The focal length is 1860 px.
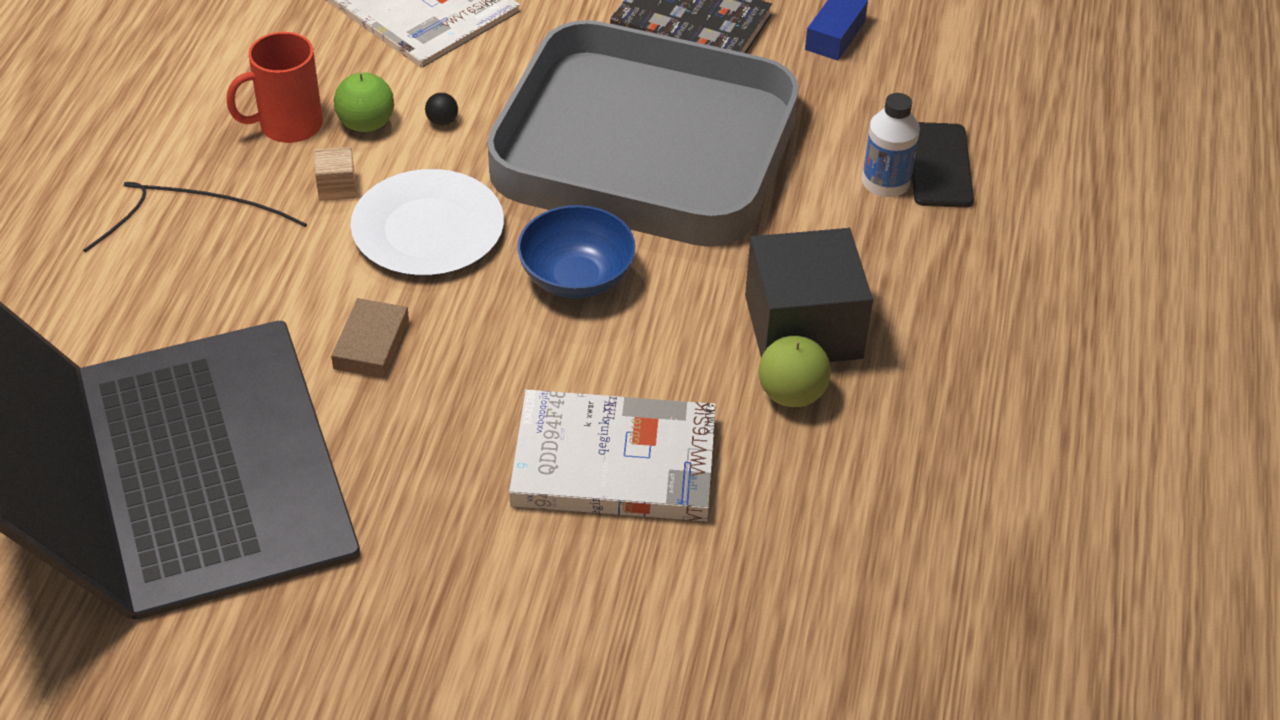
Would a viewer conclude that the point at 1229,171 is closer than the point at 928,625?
No

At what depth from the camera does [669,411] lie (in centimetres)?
190.3

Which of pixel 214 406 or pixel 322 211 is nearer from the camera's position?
pixel 214 406

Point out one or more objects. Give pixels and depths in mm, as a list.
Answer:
- phone (942, 166): 2183 mm
- book (698, 20): 2341 mm

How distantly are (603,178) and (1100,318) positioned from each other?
584mm

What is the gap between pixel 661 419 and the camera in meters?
1.90

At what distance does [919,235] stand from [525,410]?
20.56 inches

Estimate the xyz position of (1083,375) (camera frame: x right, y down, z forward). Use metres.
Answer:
(0.471, 0.016, 1.979)

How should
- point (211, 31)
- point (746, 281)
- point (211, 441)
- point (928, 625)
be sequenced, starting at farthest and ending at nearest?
point (211, 31) → point (746, 281) → point (211, 441) → point (928, 625)

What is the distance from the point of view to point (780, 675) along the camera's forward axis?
1.72 meters

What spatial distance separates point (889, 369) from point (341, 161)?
66.2 centimetres

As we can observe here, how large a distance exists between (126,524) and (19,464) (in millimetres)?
155

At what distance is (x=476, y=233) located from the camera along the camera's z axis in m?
2.09

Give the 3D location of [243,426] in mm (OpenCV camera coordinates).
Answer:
(-402, 67, 1891)

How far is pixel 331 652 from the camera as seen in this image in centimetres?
172.7

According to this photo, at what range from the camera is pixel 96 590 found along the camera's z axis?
1693 millimetres

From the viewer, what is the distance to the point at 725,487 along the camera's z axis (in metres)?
1.87

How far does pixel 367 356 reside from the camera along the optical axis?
194.5cm
